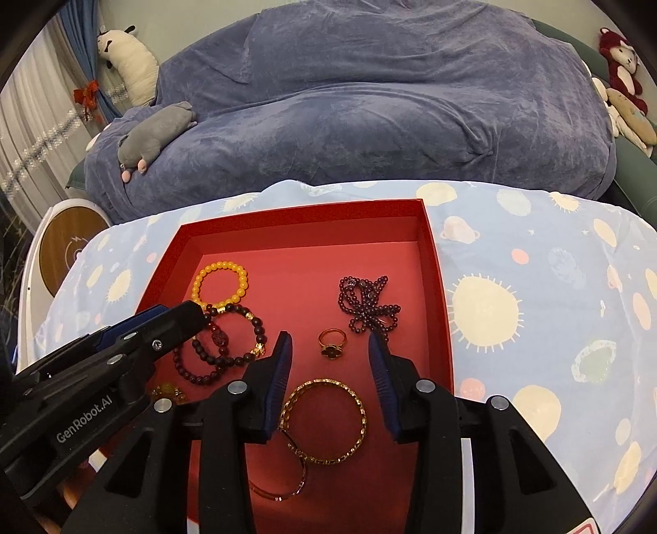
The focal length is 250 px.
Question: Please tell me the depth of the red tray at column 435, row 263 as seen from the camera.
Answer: around 148 mm

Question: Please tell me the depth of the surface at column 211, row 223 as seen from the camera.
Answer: around 231 mm

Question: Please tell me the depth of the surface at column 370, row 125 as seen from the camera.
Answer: around 580 mm

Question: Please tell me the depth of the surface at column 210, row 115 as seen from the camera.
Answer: around 979 mm

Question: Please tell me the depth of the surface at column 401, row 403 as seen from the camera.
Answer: around 73 mm

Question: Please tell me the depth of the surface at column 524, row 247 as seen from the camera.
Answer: around 193 mm

